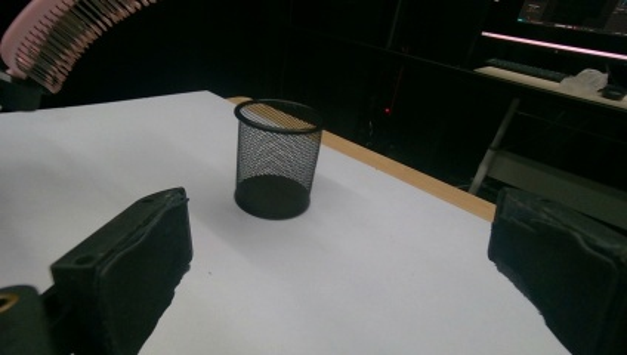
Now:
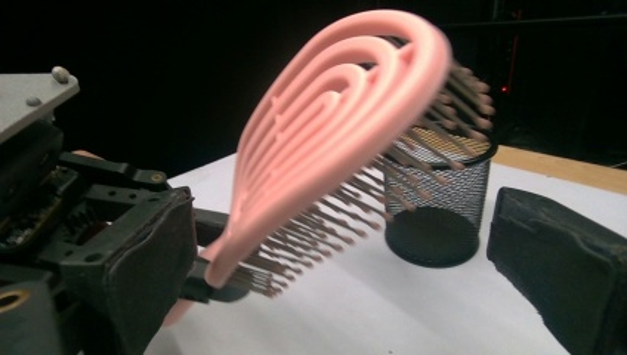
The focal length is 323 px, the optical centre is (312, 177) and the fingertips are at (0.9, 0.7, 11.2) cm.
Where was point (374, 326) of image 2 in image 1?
[202, 254]
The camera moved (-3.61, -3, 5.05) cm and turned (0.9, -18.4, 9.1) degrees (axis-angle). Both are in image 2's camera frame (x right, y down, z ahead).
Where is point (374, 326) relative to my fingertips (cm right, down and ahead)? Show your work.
Match in image 1: (202, 254)
Lens distortion: small
Without the rotation = (202, 254) rotated by (-0.9, 18.4, -9.1) degrees = (322, 263)
Parallax in y = 263 - 326 = -63 px
Pixels from centre = 263 - 177 = 86 px
Depth = (focal length · move down - pixels from centre · move ahead) / parallax = (323 · (-3) - 86 · 5.05) / (-63) = (-969 - 434.3) / (-63) = -1403.3 / (-63) = 22.3 cm
Right of the camera = (x - centre x) · depth / focal length = (374 - 312) · 22.3 / 323 = 4.3 cm
Down from the camera = (y - centre y) · depth / focal length = (326 - 177) · 22.3 / 323 = 10.3 cm
Offset = (right, down, depth) - fingertips = (4.3, 10.3, 22.3) - (0.9, 0.7, 11.2) = (3.4, 9.6, 11.1) cm
Would the fingertips close on that exact spot? no
